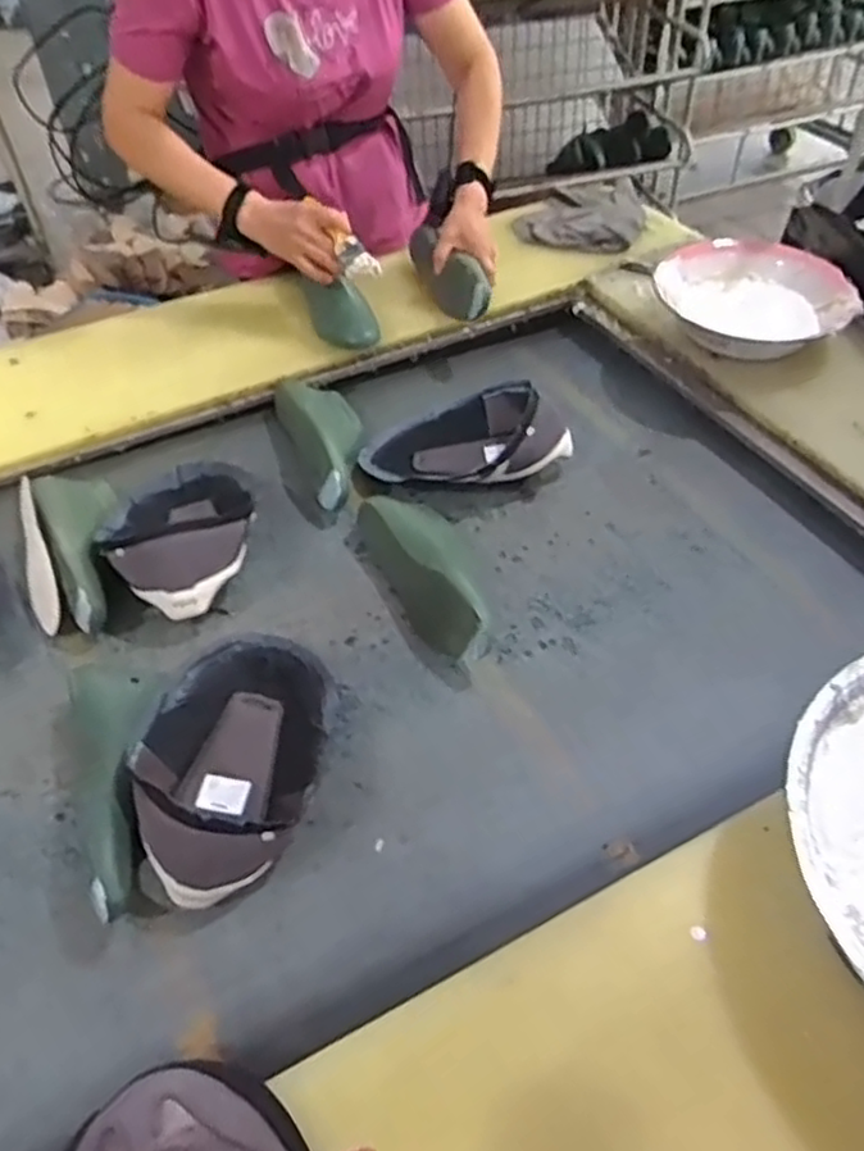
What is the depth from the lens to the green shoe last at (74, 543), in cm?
89.3
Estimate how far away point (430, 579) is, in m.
0.813
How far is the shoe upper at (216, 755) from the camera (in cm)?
70.1
